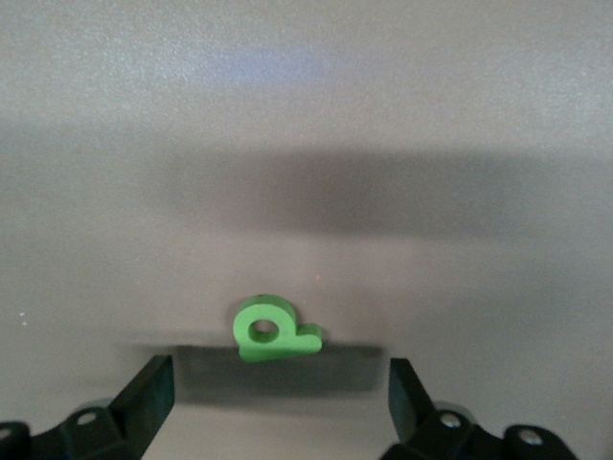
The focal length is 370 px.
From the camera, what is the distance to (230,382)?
15.6 centimetres

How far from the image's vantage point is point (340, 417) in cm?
16.0

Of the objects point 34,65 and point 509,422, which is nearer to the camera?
point 34,65

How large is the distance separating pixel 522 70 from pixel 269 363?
0.468 feet

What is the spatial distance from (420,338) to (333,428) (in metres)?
0.056

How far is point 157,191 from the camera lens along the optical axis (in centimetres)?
13.4

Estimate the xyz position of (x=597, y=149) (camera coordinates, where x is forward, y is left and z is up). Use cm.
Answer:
(12.9, -10.1, 2.9)

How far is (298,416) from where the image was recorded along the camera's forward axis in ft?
0.525

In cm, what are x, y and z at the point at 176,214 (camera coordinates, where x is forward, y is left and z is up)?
(13.6, 4.9, 0.6)

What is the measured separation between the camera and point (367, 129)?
0.128 m

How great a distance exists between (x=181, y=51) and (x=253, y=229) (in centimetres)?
6.5

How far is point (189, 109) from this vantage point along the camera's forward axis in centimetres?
12.7

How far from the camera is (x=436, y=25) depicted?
0.119m

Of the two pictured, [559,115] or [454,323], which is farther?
[454,323]

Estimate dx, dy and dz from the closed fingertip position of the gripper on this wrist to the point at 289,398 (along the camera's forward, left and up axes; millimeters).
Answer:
(-6, -3, -11)

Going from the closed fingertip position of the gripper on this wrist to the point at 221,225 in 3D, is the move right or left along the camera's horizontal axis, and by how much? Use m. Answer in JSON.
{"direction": "left", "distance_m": 0.021}

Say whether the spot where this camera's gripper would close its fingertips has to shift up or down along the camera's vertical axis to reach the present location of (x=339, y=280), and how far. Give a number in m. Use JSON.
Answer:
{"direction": "up", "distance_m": 0.041}

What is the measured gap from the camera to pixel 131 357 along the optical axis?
0.153 m

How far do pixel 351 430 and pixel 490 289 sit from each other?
3.34 inches

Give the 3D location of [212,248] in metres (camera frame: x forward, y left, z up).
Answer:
(0.140, 0.036, -0.006)

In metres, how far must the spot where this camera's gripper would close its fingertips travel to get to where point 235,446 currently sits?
0.042

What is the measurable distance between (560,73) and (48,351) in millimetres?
220

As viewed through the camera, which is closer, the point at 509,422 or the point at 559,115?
the point at 559,115

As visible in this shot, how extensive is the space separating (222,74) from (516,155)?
0.346 ft

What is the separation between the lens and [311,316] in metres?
0.147
